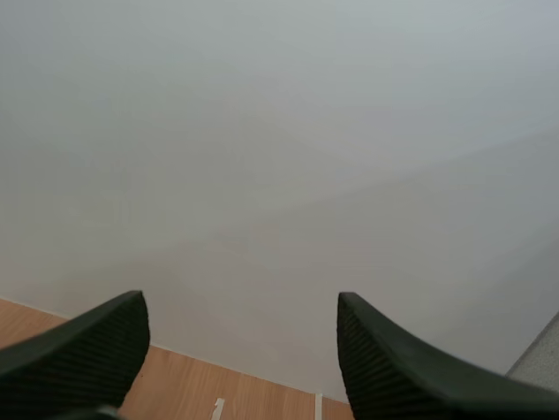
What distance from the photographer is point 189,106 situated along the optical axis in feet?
1.329

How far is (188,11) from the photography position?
36.2cm

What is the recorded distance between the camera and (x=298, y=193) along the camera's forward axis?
43.6cm

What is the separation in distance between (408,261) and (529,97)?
9.17 inches

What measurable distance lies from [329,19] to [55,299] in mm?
593

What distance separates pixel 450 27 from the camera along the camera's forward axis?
1.124 ft

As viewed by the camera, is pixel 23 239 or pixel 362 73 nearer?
pixel 362 73

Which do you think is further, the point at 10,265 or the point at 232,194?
the point at 10,265

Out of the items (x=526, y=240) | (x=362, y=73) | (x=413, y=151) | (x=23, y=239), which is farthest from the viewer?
(x=23, y=239)

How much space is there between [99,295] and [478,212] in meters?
0.574

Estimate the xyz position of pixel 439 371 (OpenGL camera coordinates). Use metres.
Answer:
(0.030, -0.030, -0.063)

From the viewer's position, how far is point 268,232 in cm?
46.6

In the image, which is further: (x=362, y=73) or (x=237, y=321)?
(x=237, y=321)

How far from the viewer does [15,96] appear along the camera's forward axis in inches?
16.78

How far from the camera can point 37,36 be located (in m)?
0.391

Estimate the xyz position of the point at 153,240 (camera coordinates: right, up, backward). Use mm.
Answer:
(-183, -44, -495)

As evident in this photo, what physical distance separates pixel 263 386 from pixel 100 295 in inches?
12.24

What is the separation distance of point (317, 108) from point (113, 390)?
0.351 m

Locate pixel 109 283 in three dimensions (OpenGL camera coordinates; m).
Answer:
(-0.269, -0.117, -0.540)

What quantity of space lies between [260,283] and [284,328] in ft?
0.303

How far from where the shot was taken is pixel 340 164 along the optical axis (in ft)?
1.358

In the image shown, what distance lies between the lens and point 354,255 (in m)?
0.466

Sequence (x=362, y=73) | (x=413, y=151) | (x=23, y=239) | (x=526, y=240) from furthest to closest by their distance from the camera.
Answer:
(x=23, y=239) → (x=526, y=240) → (x=413, y=151) → (x=362, y=73)
